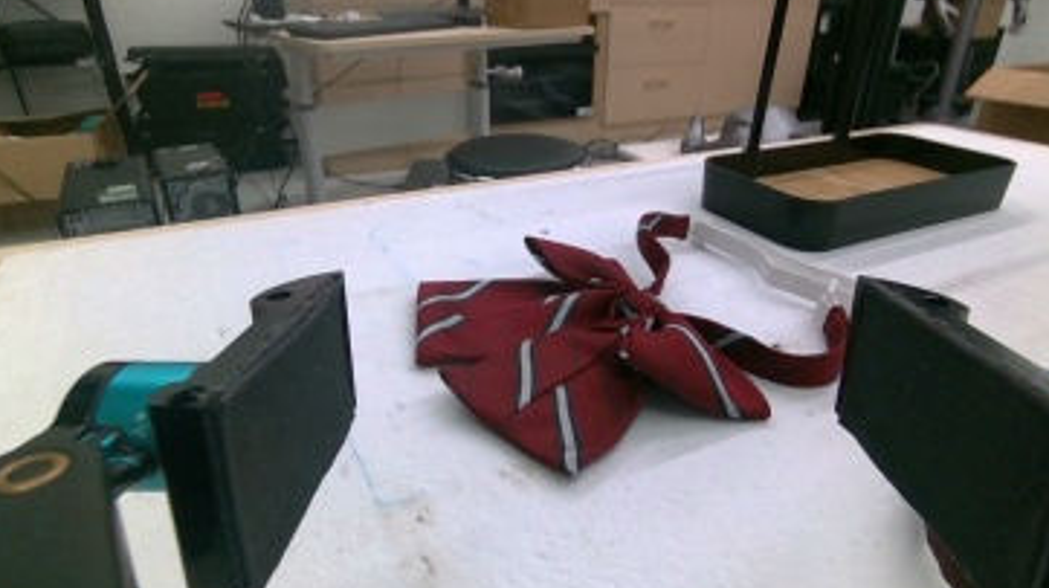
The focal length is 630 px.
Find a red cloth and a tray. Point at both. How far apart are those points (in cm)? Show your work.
Red cloth: pixel (543, 346), depth ≈ 23.8 cm
Tray: pixel (893, 192), depth ≈ 35.5 cm
Offset across the image ≈ 21.4 cm
Depth offset = 35.5 − 23.8 = 11.7 cm
Straight-line distance = √(offset across the image² + depth offset²) = √(21.4² + 11.7²) = 24.4 cm
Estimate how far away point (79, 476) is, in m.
0.057
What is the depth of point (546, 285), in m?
0.290
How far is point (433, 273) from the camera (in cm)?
31.6
